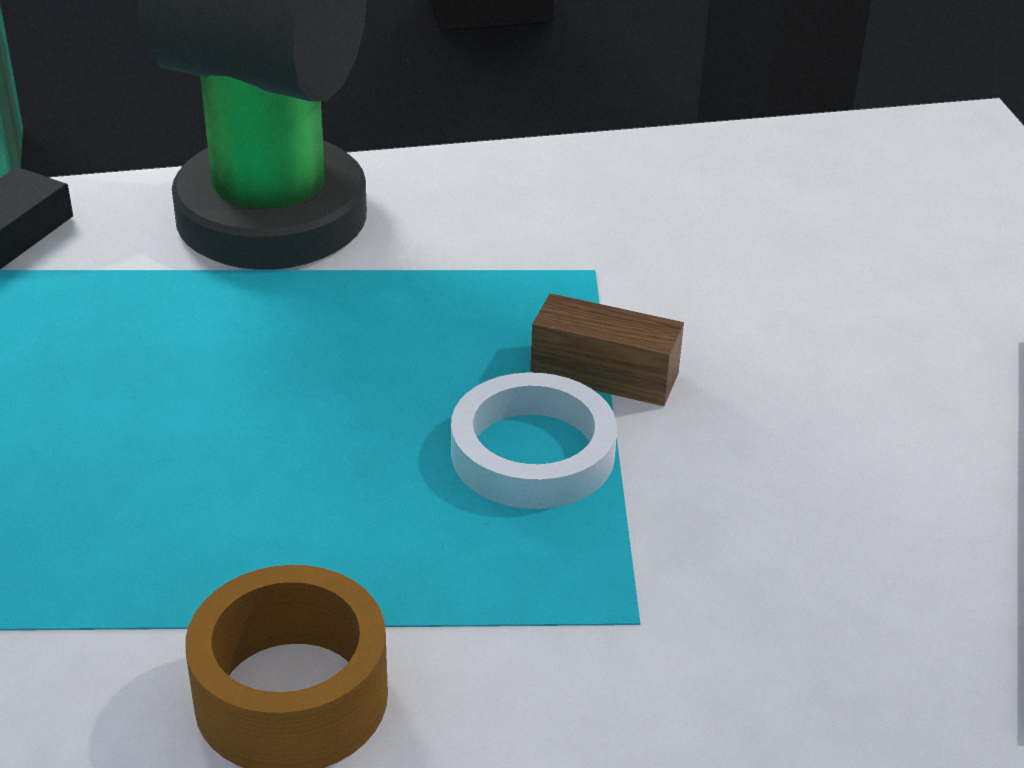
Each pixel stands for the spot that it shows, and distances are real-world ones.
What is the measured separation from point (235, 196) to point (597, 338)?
30.2cm

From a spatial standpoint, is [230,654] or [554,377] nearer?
[230,654]

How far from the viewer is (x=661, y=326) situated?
1.072 m

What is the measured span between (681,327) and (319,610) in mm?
325

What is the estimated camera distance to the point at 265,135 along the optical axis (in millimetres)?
1148

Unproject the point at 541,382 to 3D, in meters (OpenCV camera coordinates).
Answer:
(0.019, -0.001, 1.053)

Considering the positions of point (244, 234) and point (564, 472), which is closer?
point (564, 472)

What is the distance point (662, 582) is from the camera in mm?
951

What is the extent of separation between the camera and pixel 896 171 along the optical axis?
4.320ft

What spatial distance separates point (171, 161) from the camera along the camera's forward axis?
2.759 meters

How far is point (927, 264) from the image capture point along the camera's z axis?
1214mm

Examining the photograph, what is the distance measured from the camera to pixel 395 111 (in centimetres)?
290.8

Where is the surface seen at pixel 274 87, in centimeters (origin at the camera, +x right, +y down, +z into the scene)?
(-16.1, -20.1, 111.3)

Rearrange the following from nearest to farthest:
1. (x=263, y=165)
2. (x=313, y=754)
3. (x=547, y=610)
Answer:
(x=313, y=754)
(x=547, y=610)
(x=263, y=165)

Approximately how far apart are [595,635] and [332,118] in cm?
208.9

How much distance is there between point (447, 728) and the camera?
2.834 ft

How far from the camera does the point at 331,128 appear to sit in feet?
9.371

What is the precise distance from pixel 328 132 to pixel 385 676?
6.849 feet

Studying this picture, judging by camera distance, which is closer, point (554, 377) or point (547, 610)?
point (547, 610)

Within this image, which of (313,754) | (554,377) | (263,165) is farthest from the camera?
(263,165)

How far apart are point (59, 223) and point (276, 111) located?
20.4 cm

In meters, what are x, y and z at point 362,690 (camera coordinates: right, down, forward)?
(-0.075, 0.154, 0.828)

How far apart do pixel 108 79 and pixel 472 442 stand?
2.174m
